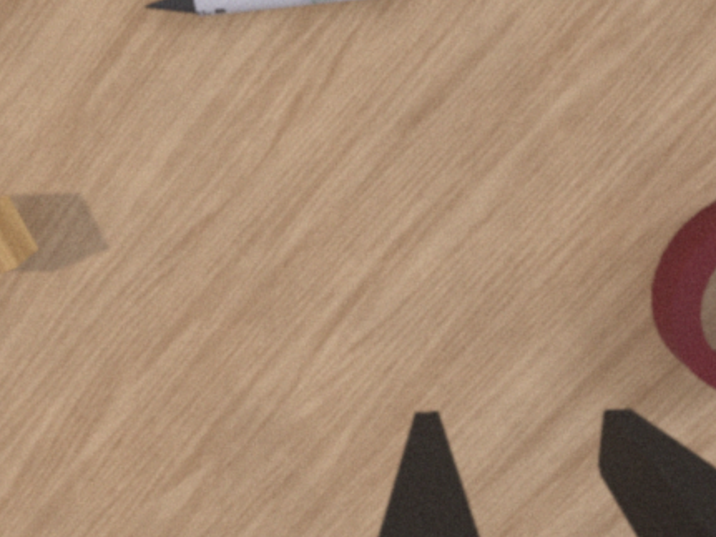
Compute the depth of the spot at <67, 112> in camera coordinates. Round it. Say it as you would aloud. Thirty-five centimetres
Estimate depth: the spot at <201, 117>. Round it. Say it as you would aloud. Thirty-six centimetres
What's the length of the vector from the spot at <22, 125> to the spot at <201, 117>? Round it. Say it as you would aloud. Eight centimetres
